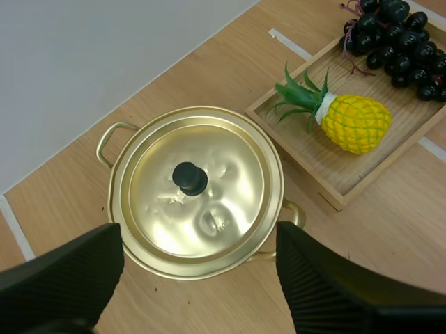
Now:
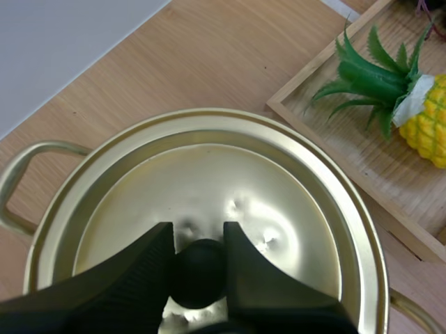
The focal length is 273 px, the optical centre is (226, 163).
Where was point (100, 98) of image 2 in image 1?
[146, 108]
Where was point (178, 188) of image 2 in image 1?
[183, 148]
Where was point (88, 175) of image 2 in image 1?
[140, 139]
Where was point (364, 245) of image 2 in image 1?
[276, 178]
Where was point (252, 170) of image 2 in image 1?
[222, 139]
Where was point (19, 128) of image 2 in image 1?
[97, 124]
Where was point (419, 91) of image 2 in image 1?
[326, 103]
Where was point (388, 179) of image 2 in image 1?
[319, 159]
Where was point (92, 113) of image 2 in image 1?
[141, 117]
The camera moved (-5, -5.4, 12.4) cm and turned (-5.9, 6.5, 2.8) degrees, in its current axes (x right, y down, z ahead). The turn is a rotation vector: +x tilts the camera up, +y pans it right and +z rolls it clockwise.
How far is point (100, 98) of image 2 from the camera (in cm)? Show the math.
In image 1: (146, 108)
Lens distortion: small
With the camera's turn undone = (146, 108) rotated by (5.9, -6.5, -2.8) degrees = (105, 80)
Parallax in y = 80 - 98 = -18 px
Pixels from centre = 80 - 163 = -83 px
Depth = (focal length × move down - pixels from centre × move ahead) / parallax = (273 × (-5.4) - (-83) × 12.4) / (-18) = (-1474.2 - (-1029.2)) / (-18) = -445 / (-18) = 24.7 cm
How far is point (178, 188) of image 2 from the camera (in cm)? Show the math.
In image 1: (183, 148)
Lens distortion: small
With the camera's turn undone = (183, 148) rotated by (5.9, -6.5, -2.8) degrees = (148, 122)
Parallax in y = 122 - 188 = -66 px
Pixels from centre = 122 - 163 = -41 px
Depth = (focal length × move down - pixels from centre × move ahead) / parallax = (273 × (-5.4) - (-41) × 12.4) / (-66) = (-1474.2 - (-508.4)) / (-66) = -965.8 / (-66) = 14.6 cm
